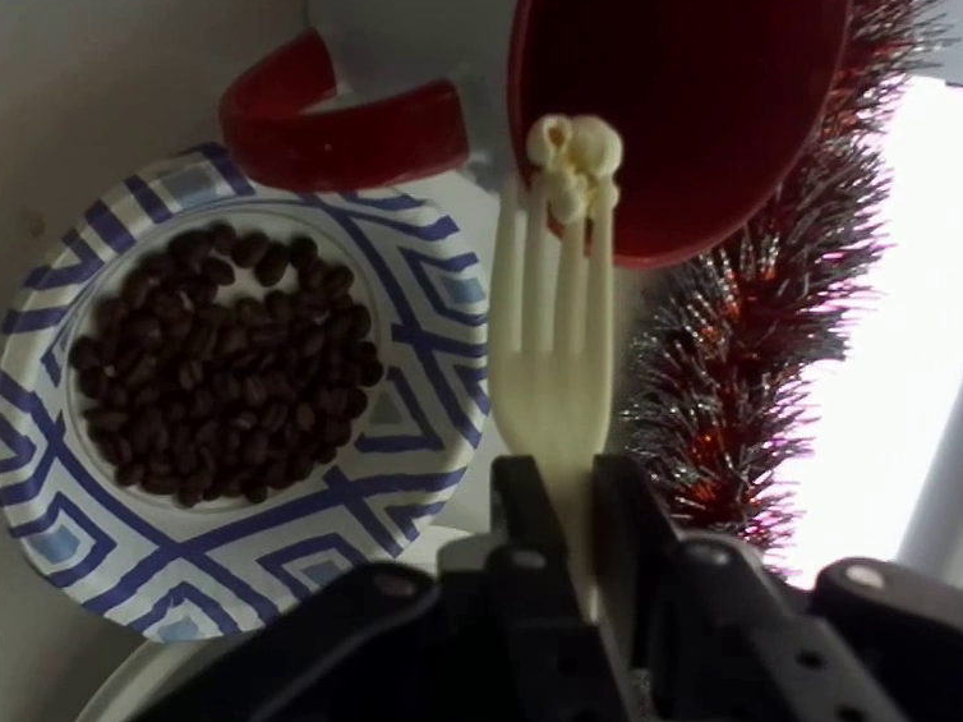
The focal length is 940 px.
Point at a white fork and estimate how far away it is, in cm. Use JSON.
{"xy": [552, 384], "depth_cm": 17.4}
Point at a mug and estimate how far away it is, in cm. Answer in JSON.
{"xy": [406, 4], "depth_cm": 20.0}
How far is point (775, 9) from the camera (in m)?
0.211
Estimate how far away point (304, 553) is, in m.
0.303
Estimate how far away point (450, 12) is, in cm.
18.4
